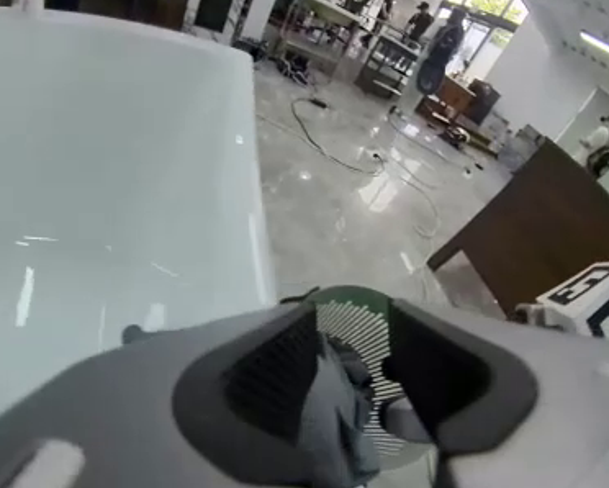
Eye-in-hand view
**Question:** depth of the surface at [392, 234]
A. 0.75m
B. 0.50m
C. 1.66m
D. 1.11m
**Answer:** D.

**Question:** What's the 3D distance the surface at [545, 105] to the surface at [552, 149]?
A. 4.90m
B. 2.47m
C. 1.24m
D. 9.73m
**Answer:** A.

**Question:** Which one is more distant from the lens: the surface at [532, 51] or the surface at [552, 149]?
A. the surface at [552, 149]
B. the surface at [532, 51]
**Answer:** B.

